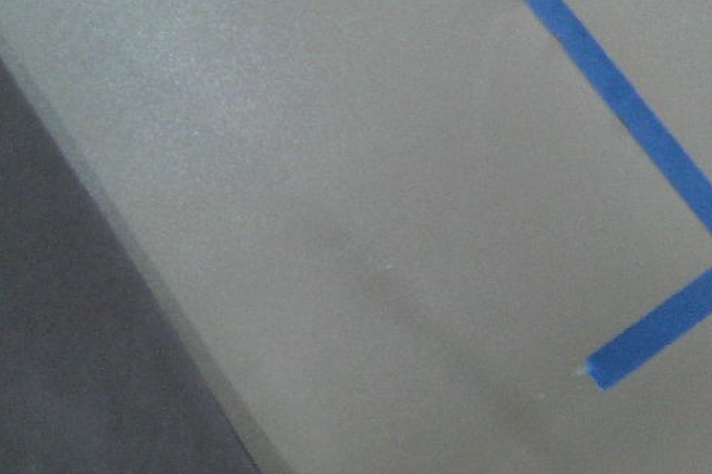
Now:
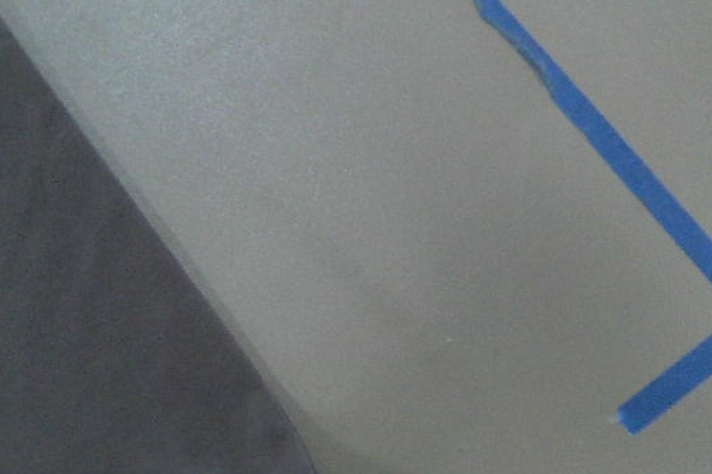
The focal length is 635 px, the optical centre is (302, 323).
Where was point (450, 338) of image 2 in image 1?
[391, 265]
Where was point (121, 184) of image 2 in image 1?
[0, 57]
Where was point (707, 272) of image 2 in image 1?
[694, 207]
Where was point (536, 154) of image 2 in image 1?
[504, 59]
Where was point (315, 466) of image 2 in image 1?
[215, 411]
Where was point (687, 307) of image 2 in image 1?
[671, 245]
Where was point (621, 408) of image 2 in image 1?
[590, 359]
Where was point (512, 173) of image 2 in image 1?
[474, 79]
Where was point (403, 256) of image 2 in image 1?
[341, 164]
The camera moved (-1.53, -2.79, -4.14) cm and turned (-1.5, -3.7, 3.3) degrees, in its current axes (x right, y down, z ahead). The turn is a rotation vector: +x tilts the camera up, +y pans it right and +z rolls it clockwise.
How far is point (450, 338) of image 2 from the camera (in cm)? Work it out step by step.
Match in image 1: (391, 265)
Lens distortion: small
Without the rotation = (391, 265) rotated by (1.5, 3.7, -3.3) degrees = (430, 241)
Disparity in y = 241 - 338 = -97 px
Pixels from centre = 241 - 323 = -82 px
Depth = (focal length · move down - pixels from centre · move ahead) / disparity = (635 · (-2.79) - (-82) · (-4.14)) / (-97) = (-1771.65 - 339.48) / (-97) = -2111.13 / (-97) = 21.8 cm
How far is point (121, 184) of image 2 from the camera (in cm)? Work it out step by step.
Match in image 1: (0, 57)
Lens distortion: small
Without the rotation = (0, 57) rotated by (1.5, 3.7, -3.3) degrees = (31, 62)
Disparity in y = 62 - 184 = -122 px
Pixels from centre = 62 - 323 = -261 px
Depth = (focal length · move down - pixels from centre · move ahead) / disparity = (635 · (-2.79) - (-261) · (-4.14)) / (-122) = (-1771.65 - 1080.54) / (-122) = -2852.19 / (-122) = 23.4 cm
